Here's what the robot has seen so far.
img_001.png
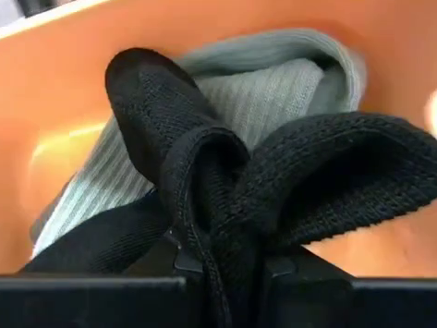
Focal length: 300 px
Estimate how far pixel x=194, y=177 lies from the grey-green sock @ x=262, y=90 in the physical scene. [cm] 5.5
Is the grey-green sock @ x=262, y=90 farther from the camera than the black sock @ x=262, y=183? Yes.
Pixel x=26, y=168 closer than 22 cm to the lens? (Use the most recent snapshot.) Yes.
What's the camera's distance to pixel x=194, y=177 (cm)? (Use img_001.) 7.6
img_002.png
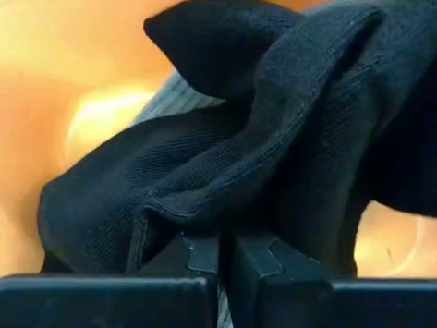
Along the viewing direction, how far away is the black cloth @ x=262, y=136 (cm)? 7.9
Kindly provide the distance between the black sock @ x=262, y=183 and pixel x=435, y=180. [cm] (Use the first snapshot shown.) 3.9
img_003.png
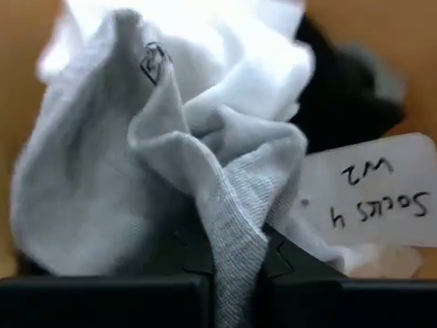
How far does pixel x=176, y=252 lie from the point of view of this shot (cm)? 6.6
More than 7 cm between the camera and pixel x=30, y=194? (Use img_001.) Yes.
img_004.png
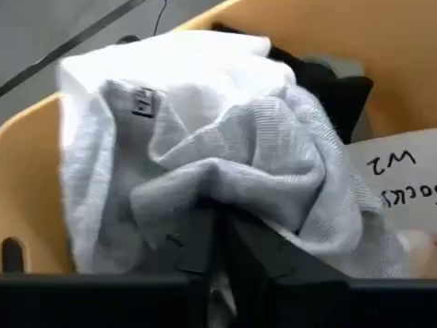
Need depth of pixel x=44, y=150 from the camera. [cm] 14.1
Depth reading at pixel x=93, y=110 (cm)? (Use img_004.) 9.5
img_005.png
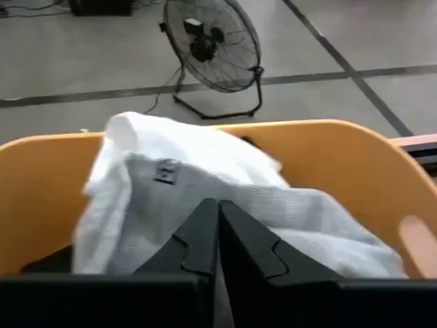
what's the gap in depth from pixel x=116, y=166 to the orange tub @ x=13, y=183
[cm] 2.2
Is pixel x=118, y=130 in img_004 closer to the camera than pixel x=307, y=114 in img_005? Yes.
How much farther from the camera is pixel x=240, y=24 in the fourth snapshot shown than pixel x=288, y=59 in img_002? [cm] 7.0
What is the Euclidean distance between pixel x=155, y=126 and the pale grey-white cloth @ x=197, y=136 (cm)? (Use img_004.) 1.5
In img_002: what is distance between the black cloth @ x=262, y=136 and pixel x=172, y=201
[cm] 2.9
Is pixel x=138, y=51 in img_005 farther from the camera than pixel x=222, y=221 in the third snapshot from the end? Yes.
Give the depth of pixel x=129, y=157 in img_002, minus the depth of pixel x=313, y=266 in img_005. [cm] 3.4
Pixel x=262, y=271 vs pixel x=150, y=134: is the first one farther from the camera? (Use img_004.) No.
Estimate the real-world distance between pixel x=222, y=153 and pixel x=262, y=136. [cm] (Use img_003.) 1.6
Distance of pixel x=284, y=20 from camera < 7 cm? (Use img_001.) No.
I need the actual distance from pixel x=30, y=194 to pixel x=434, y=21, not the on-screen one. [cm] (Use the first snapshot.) 19.2
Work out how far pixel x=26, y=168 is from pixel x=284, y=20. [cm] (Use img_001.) 15.2
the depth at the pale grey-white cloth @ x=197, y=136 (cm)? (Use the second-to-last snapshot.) 9.4
